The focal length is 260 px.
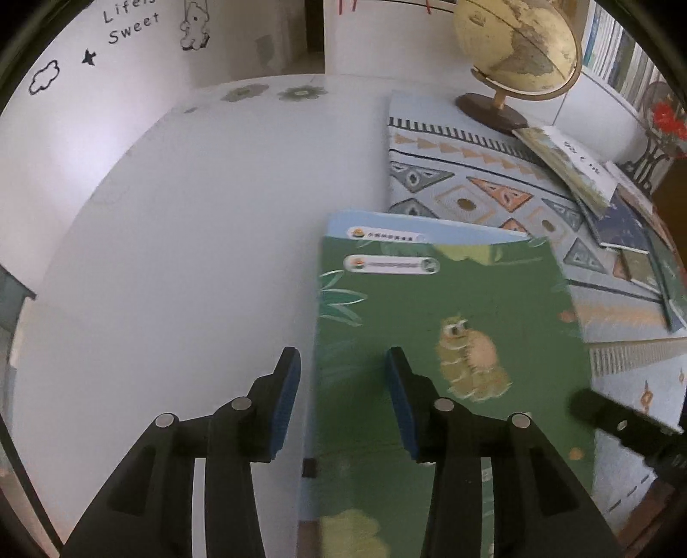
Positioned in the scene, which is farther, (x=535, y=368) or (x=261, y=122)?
(x=261, y=122)

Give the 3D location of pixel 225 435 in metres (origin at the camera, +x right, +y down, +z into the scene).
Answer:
(-0.033, 0.043, 0.062)

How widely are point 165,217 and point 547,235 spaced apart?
37.3cm

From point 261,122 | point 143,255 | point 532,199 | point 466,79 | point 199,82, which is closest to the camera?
point 143,255

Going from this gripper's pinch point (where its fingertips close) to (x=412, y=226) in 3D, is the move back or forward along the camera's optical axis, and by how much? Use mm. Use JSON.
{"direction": "forward", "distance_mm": 45}

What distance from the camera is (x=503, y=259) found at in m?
0.158

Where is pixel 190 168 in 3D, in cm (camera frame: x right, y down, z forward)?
(-17.1, -13.5, 24.3)

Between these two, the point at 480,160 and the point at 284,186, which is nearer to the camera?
the point at 284,186

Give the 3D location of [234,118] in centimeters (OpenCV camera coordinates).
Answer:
(-15.2, -24.0, 30.0)

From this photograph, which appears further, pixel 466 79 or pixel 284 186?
pixel 466 79

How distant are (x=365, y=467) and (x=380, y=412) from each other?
0.028m

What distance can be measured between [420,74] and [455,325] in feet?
1.599

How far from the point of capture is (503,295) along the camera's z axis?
0.144m

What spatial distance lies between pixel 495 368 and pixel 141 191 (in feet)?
1.229

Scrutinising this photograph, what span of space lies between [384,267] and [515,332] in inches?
3.58

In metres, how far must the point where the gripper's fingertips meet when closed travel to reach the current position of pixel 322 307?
0.026

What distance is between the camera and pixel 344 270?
151 mm

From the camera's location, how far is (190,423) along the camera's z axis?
0.067 meters

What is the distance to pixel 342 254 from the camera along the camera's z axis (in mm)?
157

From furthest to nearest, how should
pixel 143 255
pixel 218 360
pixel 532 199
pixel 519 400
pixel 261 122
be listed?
pixel 261 122 → pixel 532 199 → pixel 143 255 → pixel 218 360 → pixel 519 400

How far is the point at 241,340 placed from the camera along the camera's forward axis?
155mm

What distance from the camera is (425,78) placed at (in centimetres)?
36.9

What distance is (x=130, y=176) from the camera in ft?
0.823

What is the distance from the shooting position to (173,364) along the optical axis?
145 millimetres

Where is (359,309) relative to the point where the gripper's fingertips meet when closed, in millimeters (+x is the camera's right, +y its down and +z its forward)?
(10, -22, 8)

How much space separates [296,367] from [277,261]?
0.301ft

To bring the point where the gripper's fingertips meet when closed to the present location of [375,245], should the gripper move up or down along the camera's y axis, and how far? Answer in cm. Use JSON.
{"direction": "up", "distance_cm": 6.0}
